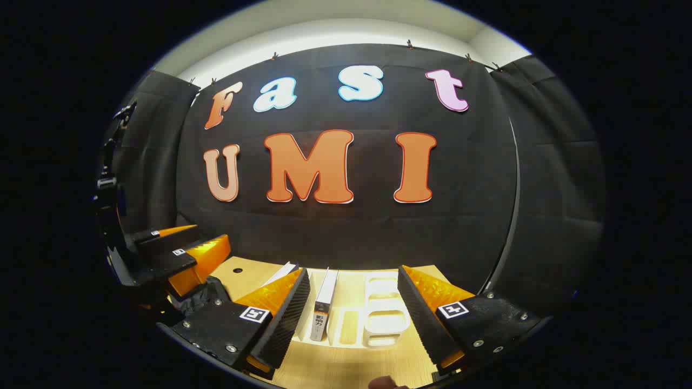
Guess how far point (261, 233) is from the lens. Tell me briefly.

Looks like 72.4 cm.

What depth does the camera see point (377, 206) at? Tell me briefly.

Looks like 63.3 cm.

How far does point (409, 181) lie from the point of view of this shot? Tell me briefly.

Estimated at 59.5 cm.

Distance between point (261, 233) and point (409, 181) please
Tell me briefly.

Estimated: 68.7 cm.

